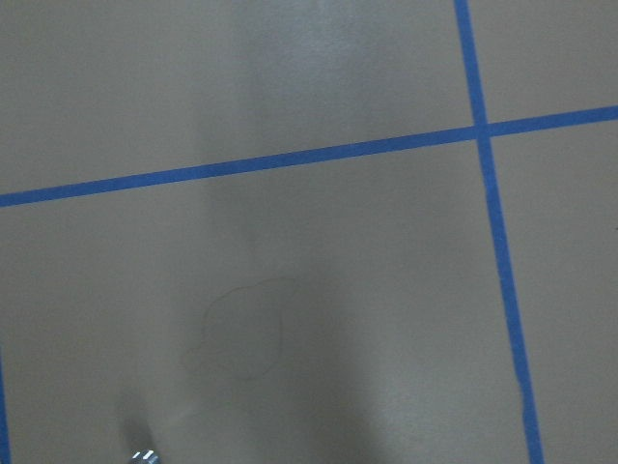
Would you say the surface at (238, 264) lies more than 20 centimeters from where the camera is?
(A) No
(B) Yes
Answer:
(B) Yes
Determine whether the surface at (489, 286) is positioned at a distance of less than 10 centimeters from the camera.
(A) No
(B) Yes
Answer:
(A) No
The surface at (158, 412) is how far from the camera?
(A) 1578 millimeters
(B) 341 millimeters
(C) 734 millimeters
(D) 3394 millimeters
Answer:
(B) 341 millimeters
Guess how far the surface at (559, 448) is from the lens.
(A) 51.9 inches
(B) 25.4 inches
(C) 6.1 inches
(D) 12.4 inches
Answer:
(D) 12.4 inches
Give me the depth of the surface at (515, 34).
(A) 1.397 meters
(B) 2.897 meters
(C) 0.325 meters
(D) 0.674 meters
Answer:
(C) 0.325 meters
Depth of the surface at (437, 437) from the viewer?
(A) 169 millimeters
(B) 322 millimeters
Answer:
(B) 322 millimeters
